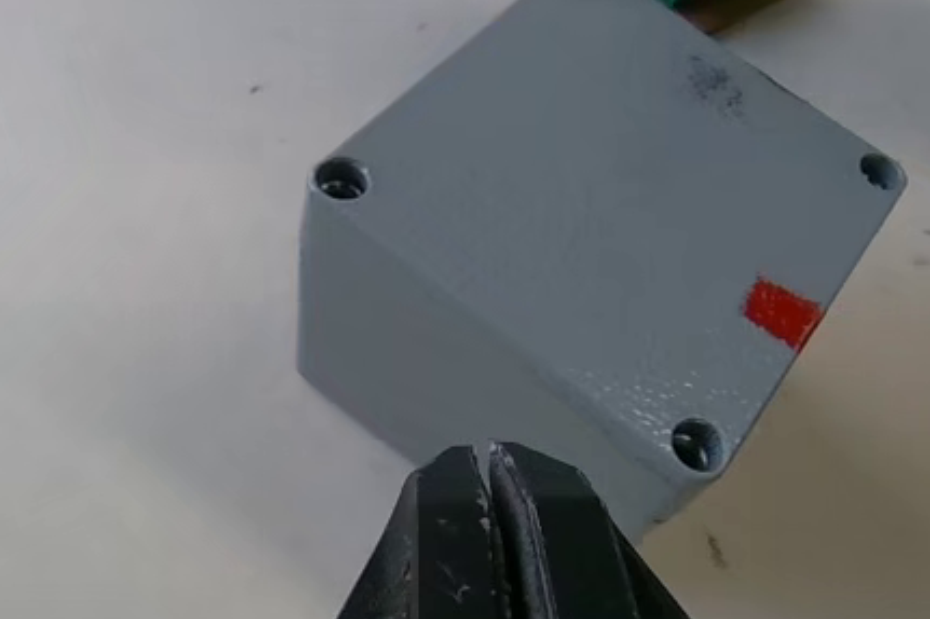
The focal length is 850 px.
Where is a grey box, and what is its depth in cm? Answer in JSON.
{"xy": [542, 244], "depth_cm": 12.6}
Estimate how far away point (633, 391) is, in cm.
11.8
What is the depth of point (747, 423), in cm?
11.9
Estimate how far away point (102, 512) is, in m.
0.15
